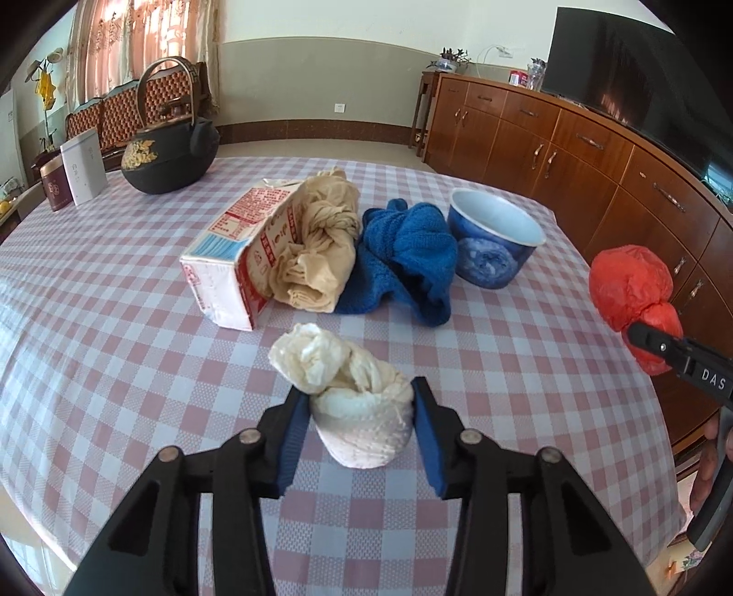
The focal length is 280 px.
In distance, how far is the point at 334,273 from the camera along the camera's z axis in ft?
0.500

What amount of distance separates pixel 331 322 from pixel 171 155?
290 millimetres

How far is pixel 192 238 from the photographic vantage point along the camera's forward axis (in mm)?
217

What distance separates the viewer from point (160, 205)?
26.2 centimetres

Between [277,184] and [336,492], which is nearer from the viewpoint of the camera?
[336,492]

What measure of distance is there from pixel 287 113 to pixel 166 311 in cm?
246.6

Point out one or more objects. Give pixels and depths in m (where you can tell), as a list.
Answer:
- knotted white plastic bag (353, 394): 0.097 m
- black iron teapot (170, 151): 0.235 m
- blue bowl (495, 239): 0.168 m
- red tin (55, 188)
- white box (85, 165)
- blue cloth (403, 257): 0.168 m

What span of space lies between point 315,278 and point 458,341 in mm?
94

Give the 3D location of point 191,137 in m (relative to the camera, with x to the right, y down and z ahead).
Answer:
(-0.200, -0.210, 0.243)

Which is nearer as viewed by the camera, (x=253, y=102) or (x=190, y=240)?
(x=190, y=240)

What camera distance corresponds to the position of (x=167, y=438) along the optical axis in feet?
0.344

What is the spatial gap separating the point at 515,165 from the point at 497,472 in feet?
4.635

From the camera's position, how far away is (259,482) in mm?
60

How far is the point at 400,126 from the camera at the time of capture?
2124mm

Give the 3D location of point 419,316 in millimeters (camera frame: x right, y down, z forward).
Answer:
(36, 2, 164)

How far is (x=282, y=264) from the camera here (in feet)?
0.540

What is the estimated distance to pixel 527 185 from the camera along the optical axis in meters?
0.996

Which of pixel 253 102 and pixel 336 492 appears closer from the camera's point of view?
pixel 336 492
